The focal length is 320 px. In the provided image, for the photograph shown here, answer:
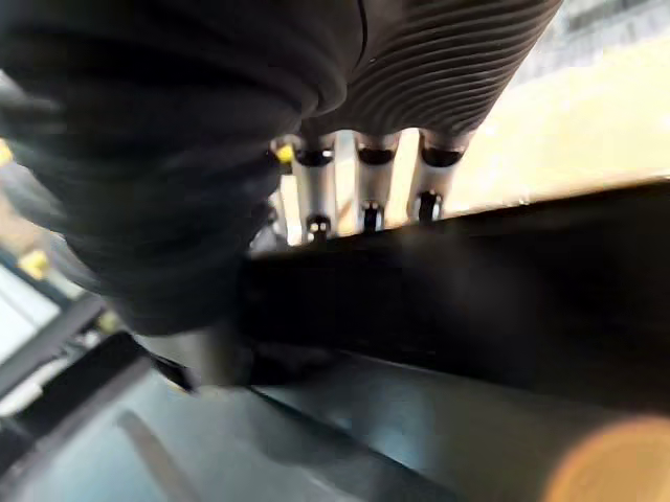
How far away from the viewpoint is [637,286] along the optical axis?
43 millimetres

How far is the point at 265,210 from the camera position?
80 millimetres

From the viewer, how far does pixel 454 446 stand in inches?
3.26

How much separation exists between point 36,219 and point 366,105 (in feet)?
0.279

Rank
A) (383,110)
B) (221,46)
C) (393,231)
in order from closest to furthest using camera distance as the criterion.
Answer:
(221,46), (393,231), (383,110)

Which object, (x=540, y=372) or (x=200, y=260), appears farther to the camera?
(x=200, y=260)

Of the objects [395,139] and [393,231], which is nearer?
[393,231]

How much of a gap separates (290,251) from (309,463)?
9.4 cm

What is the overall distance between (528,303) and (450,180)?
0.109 meters

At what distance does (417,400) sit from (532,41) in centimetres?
10.3

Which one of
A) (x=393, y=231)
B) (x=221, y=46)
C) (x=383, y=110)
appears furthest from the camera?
(x=383, y=110)

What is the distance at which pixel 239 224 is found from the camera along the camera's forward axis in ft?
0.258

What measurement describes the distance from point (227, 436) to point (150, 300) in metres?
0.100

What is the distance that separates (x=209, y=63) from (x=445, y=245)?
4.6cm

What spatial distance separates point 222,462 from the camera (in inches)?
5.67

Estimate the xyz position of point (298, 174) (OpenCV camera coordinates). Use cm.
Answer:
(-1.3, -4.3, 15.2)

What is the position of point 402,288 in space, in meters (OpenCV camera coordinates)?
(0.016, 0.005, 0.066)

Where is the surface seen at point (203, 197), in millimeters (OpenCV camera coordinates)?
(-23, -13, 61)

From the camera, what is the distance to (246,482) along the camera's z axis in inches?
5.34

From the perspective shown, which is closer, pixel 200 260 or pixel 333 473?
pixel 200 260

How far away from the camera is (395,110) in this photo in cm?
10.0

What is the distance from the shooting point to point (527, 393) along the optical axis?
2.44 inches

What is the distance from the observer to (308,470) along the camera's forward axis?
12.5 cm
